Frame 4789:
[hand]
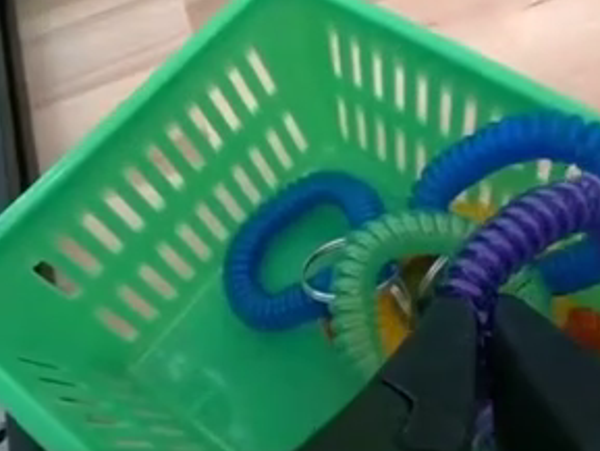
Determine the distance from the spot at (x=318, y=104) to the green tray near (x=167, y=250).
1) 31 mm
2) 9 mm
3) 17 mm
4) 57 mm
4
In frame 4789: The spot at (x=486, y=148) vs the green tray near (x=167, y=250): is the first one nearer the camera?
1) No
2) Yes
2
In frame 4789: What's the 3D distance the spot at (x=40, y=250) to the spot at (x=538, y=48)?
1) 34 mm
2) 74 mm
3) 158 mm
3
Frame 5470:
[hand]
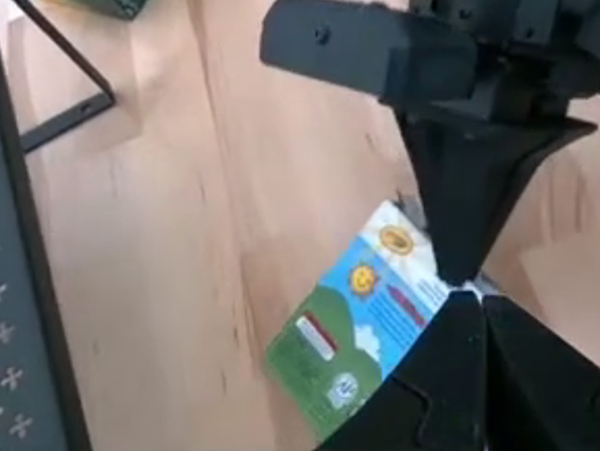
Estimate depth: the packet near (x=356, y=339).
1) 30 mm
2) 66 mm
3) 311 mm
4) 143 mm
3
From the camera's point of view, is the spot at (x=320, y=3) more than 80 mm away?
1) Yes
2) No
1
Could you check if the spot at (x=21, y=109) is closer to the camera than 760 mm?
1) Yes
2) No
1
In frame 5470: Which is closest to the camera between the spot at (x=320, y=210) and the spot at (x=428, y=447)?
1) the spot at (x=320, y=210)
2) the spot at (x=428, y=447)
2
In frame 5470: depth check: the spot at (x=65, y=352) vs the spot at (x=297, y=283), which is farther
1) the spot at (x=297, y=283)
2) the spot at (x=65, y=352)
1
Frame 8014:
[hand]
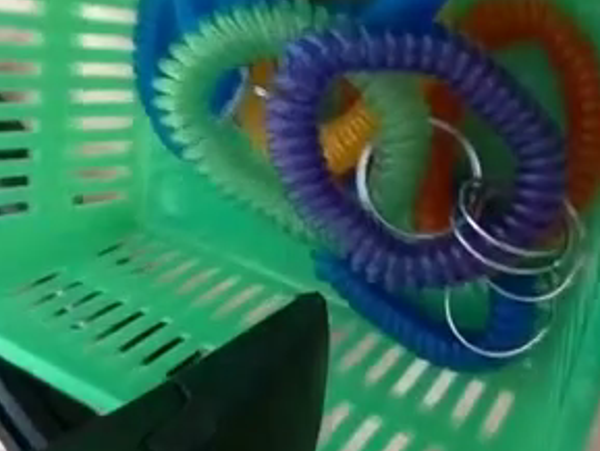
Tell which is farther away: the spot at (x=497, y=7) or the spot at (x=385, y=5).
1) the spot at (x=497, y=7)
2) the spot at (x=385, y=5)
1
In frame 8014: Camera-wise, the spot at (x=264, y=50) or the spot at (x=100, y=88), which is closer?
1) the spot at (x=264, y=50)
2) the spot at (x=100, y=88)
1
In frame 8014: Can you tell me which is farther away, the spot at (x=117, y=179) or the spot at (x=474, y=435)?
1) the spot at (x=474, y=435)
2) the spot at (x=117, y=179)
2
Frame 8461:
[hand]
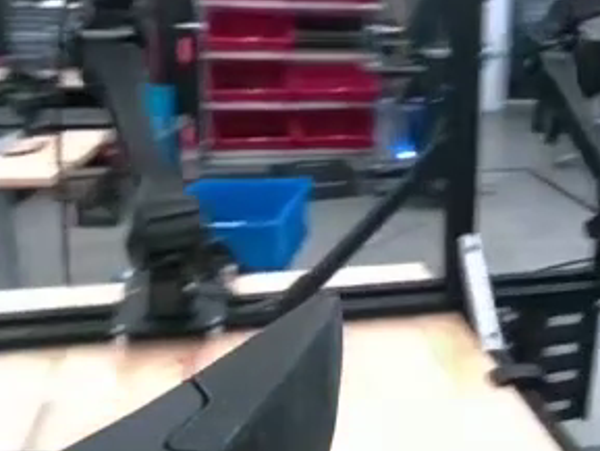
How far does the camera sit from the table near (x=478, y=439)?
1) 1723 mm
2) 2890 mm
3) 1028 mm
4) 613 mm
4
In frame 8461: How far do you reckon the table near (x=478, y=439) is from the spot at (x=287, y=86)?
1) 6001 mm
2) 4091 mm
2
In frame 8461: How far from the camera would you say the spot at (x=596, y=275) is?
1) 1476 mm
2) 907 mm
2
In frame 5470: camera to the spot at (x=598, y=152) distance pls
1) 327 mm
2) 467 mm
1
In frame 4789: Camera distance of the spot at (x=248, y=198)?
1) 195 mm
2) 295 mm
1
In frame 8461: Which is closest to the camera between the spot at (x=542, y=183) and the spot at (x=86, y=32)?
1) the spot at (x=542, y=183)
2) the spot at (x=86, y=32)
2
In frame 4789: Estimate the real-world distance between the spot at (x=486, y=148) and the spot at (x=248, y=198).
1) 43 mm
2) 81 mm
2
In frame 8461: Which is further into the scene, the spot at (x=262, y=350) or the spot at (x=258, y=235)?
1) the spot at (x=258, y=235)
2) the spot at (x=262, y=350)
1
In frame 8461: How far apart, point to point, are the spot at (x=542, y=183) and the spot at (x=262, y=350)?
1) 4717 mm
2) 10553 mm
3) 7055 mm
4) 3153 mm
1
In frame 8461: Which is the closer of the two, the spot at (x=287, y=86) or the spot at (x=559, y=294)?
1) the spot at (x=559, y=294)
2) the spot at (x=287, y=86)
1
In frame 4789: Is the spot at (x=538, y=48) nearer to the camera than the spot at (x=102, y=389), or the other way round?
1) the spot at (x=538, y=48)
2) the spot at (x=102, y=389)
2
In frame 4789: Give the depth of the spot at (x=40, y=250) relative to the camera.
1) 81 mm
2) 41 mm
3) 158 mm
3
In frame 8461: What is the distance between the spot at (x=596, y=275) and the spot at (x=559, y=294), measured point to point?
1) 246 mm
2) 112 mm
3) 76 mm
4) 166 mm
3
